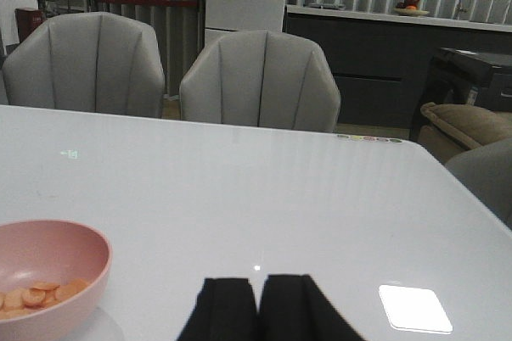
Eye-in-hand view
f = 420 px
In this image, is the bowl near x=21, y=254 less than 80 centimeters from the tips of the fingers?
Yes

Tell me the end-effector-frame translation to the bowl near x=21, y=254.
20.6 centimeters to the left, 11.1 centimeters down and 23.3 centimeters forward

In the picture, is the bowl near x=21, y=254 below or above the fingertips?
Above

